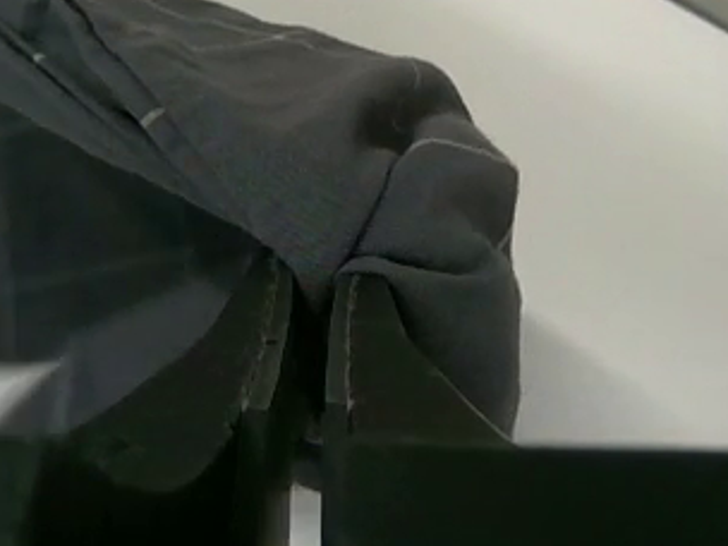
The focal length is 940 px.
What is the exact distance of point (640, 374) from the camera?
0.48 meters

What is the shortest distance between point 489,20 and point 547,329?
0.598 feet

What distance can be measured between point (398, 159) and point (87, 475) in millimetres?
101

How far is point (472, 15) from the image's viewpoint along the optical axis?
1.762ft

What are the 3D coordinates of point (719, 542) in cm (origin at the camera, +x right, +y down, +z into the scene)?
(1.2, 0.9, 3.3)

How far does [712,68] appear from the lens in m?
0.53

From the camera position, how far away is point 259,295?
0.12m

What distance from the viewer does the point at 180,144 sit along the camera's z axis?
0.14 meters

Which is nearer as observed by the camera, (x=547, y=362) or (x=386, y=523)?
(x=386, y=523)

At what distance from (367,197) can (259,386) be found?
0.05 meters

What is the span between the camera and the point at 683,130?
518 mm

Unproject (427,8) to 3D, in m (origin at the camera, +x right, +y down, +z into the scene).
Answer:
(0.037, -0.155, 0.539)

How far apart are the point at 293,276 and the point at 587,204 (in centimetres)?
40.1

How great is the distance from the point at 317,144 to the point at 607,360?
377 mm

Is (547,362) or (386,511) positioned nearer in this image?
(386,511)

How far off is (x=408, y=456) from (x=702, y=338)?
19.15 inches

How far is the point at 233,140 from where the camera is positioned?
0.458 ft

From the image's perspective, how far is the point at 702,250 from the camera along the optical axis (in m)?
0.50

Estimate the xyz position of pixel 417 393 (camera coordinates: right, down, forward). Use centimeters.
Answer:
(0.5, 1.1, 9.0)

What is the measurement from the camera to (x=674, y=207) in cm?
50.7
